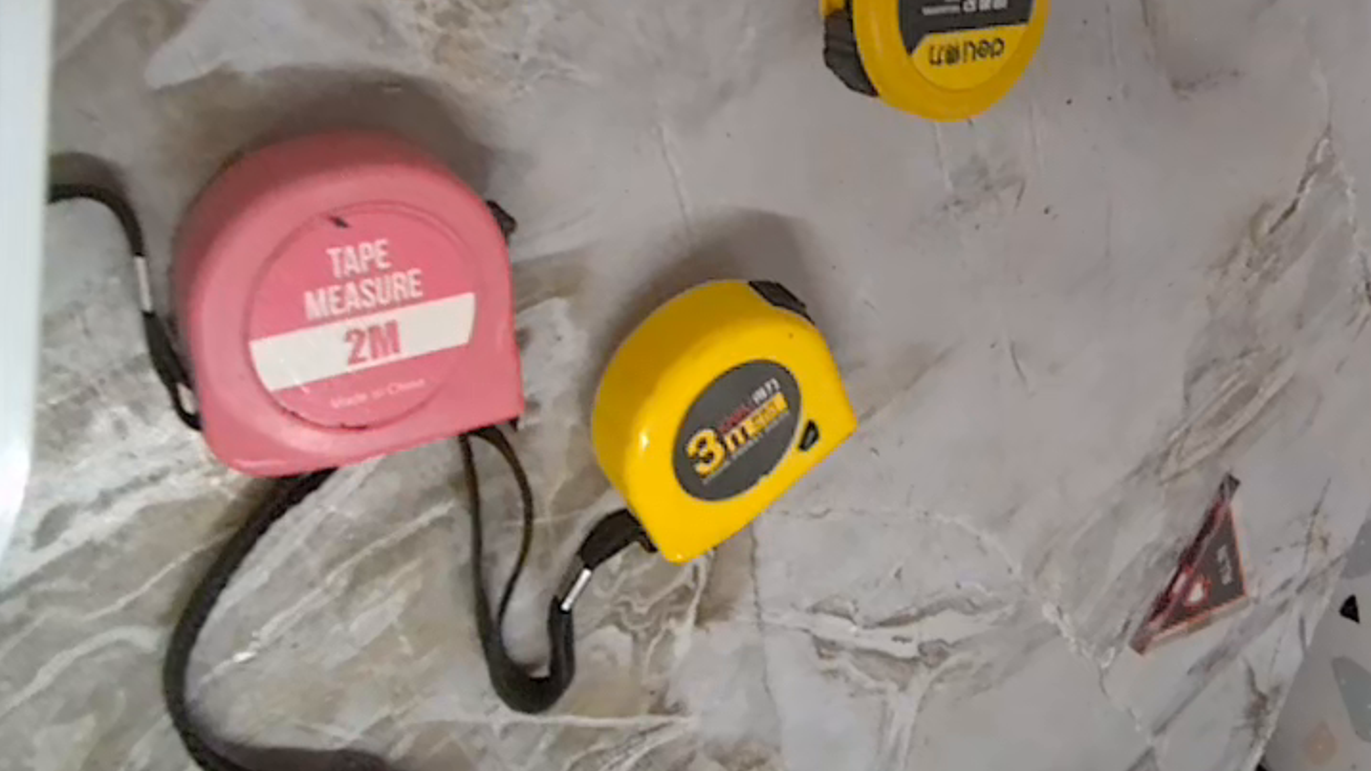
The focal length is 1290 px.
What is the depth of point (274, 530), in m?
0.268
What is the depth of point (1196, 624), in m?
0.509
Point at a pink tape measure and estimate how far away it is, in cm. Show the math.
Position in the image: (345, 287)
Edges: (308, 136), (378, 453)
Span in pixels = √((378 - 308)² + (453 - 136)²) = 325 px
True span ≈ 5.9 cm
Distance = focal length · true span / span in pixels = 1290 · 5.9 / 325 = 23.4 cm
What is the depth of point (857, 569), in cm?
37.9
